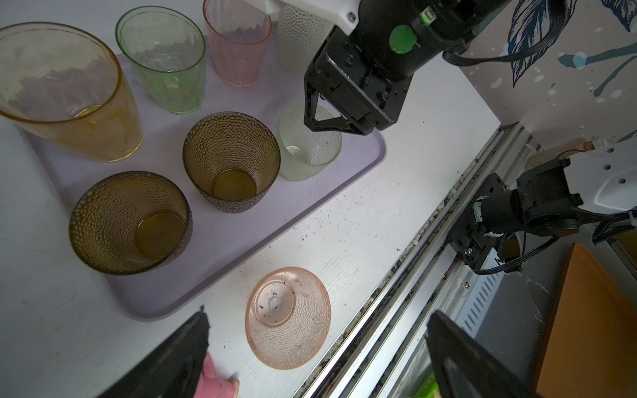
the pink dimpled tumbler at (288, 318) camera range (inches) = 10.1
the white table at (362, 224) camera range (inches) = 12.9
the spot at pixel (549, 134) camera range (inches) = 21.0
the spot at pixel (574, 141) camera range (inches) = 17.7
the spot at pixel (454, 15) camera range (inches) = 4.4
the spot at pixel (340, 366) camera range (inches) = 11.0
camera distance difference the spot at pixel (515, 360) vs the spot at pixel (200, 257) (inches) = 4.1
the spot at pixel (349, 81) camera range (inches) = 5.6
